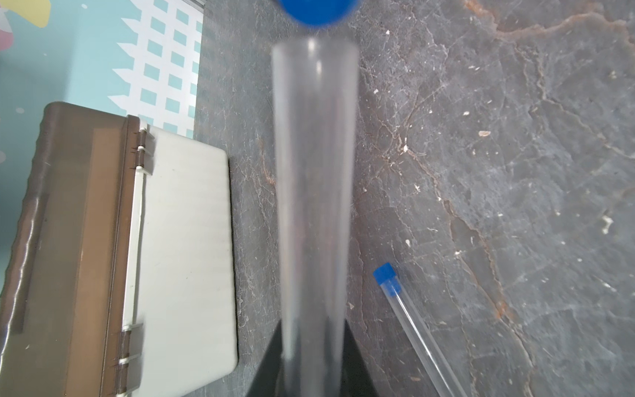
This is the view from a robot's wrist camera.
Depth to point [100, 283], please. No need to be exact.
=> 0.26 m
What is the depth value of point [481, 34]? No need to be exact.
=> 0.18 m
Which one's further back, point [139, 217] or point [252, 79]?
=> point [252, 79]
